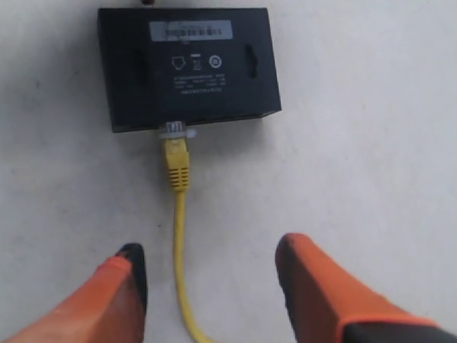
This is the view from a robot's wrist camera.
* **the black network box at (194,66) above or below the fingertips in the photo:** above
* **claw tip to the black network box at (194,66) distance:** 9.4 centimetres
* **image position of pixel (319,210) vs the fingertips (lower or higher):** higher
